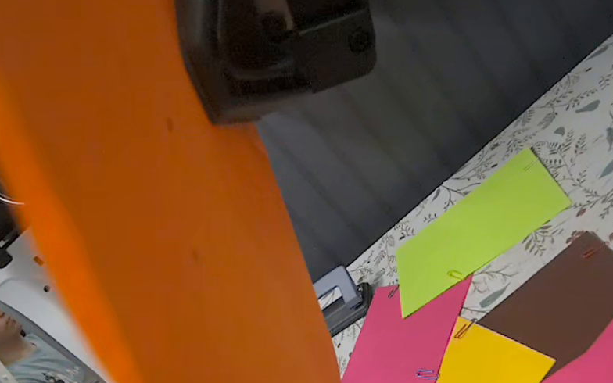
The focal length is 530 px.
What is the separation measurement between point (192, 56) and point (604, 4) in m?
0.78

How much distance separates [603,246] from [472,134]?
0.38 m

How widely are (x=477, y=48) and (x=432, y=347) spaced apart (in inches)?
16.86

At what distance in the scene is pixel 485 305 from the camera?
0.49 metres

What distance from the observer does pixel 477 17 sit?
74.0 centimetres

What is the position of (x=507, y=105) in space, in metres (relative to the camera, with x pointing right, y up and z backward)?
(0.298, 0.115, -0.774)

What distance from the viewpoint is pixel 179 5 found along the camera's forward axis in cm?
12.1

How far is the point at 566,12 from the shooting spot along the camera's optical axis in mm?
735

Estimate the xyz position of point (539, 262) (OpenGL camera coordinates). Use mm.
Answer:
(224, -63, -478)

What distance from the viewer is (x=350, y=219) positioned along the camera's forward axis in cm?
83.0

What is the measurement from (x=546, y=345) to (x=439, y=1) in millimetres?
485

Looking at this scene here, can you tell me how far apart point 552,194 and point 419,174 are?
0.934 feet

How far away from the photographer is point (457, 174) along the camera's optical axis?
2.415ft

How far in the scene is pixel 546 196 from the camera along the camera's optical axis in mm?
542

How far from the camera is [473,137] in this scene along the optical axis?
2.586 ft

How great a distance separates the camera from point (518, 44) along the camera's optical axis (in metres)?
0.75

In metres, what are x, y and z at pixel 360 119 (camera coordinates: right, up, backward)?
(0.082, 0.092, -0.784)
